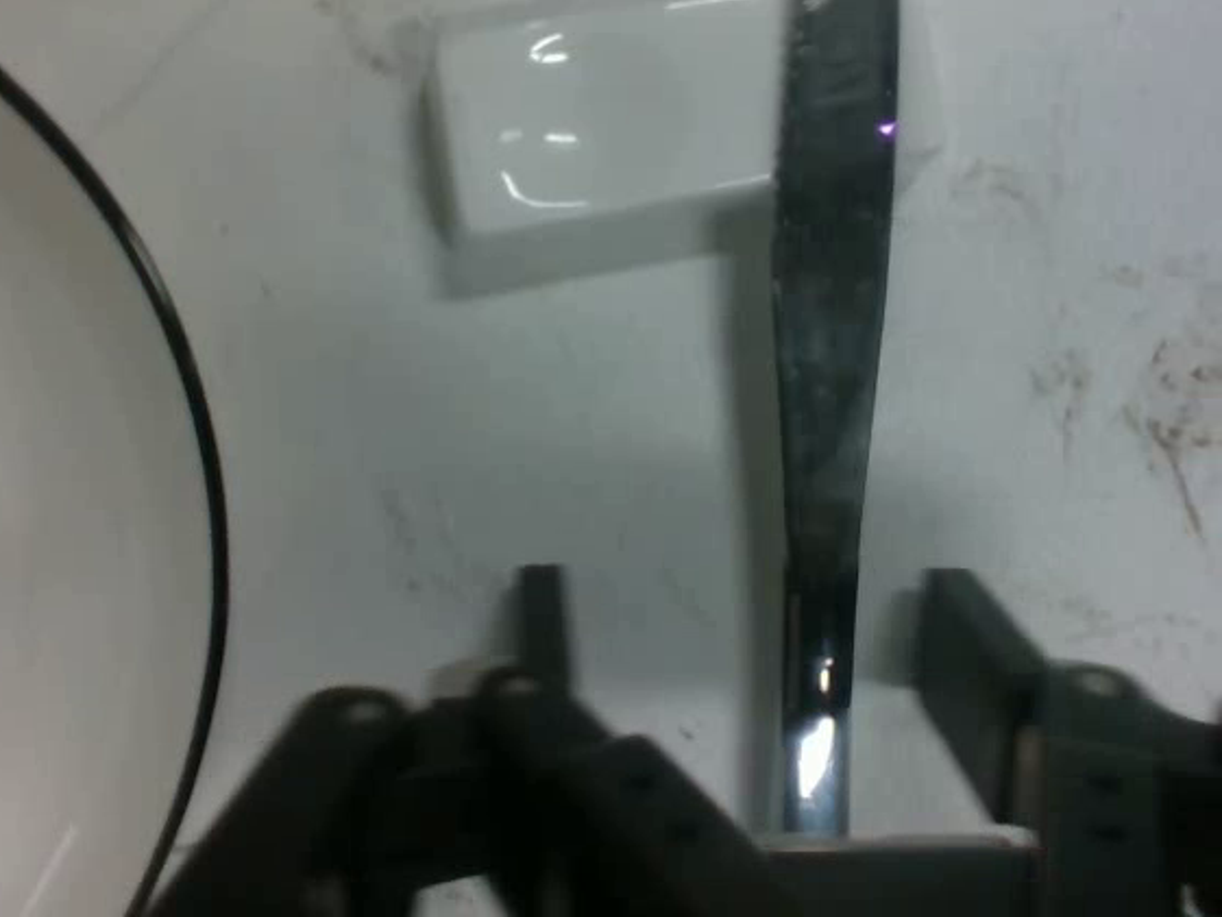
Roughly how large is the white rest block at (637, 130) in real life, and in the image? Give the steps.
Actual size: about 4.9 cm
Edges: (438, 157), (779, 112)
Apparent size = sqrt((779 - 438)^2 + (157 - 112)^2) = 344 px
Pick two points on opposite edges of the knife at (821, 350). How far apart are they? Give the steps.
Actual size: about 1.5 cm
Edges: (775, 347), (879, 354)
Apparent size = sqrt((879 - 775)^2 + (354 - 347)^2) = 104 px
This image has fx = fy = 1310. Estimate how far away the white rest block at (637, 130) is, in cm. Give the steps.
Depth = focal length * actual size / apparent size = 1310 * 4.9 / 344 = 18.7 cm
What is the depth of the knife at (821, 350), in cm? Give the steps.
Depth = focal length * actual size / apparent size = 1310 * 1.5 / 104 = 18.9 cm
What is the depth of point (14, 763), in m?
0.194
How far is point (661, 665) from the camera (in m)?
0.199
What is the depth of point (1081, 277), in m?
0.203
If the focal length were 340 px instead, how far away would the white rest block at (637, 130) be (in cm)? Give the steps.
Depth = focal length * actual size / apparent size = 340 * 4.9 / 344 = 4.8 cm
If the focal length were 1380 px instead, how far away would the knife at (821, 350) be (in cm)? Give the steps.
Depth = focal length * actual size / apparent size = 1380 * 1.5 / 104 = 19.9 cm
